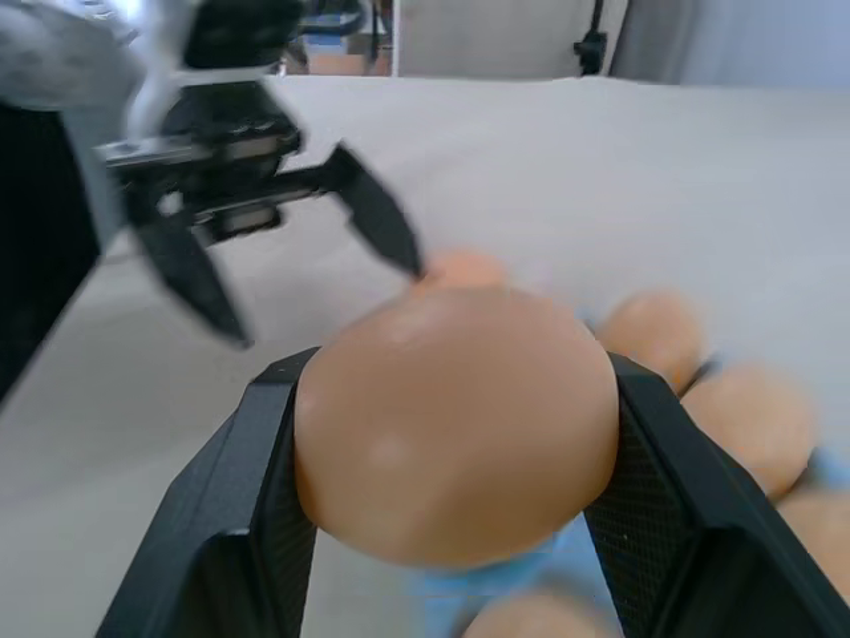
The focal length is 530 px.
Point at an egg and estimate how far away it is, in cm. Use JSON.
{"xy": [458, 419], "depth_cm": 6.5}
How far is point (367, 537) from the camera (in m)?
0.067
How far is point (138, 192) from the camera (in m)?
0.177
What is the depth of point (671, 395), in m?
0.075
